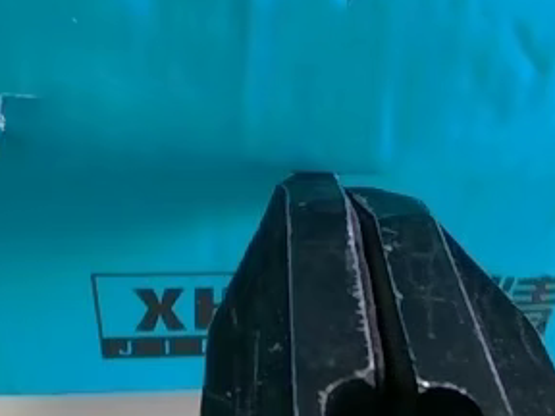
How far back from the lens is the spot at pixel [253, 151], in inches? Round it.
4 inches

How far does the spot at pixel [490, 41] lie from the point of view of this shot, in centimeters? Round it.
9 centimeters

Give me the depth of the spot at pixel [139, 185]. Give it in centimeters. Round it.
10 centimeters

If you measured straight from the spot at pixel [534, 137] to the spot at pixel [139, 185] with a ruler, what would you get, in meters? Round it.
0.05 meters

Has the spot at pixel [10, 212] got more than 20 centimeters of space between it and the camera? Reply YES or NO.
NO

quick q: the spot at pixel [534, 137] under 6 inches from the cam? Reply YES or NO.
YES

